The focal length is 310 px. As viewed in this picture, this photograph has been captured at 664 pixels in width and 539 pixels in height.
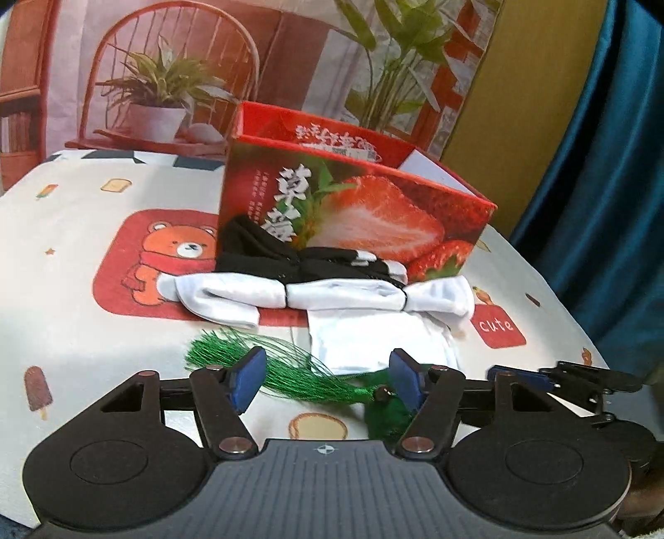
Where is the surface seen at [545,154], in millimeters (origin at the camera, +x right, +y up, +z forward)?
(584, 327, 629)

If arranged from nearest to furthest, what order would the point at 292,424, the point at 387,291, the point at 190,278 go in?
the point at 292,424, the point at 190,278, the point at 387,291

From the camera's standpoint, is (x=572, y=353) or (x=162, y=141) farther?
(x=162, y=141)

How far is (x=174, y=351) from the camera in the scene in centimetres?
19.9

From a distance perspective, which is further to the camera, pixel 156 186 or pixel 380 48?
pixel 380 48

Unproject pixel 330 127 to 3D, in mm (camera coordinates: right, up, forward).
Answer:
(4, 227, 433)

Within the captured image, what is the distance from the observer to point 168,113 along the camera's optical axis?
1.760 ft

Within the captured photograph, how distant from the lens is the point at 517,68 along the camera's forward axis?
1.738 ft

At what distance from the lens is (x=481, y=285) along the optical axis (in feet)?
1.375

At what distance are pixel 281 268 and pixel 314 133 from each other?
0.269 meters

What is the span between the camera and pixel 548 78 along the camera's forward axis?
0.510m

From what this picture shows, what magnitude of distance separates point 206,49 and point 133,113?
0.210 m

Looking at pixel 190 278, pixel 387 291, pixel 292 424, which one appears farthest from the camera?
pixel 387 291

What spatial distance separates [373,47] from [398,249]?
52.2 cm

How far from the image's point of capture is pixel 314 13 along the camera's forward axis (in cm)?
46.2

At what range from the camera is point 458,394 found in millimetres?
79

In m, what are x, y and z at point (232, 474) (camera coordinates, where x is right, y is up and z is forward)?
(-0.018, -0.038, 0.048)

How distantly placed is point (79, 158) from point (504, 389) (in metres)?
0.627

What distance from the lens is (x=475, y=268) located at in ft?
1.500

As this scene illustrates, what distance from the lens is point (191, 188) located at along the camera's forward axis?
39.4 centimetres

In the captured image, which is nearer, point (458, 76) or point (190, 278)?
point (190, 278)

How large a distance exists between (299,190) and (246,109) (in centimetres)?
22.7

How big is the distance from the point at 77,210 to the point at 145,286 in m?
0.176
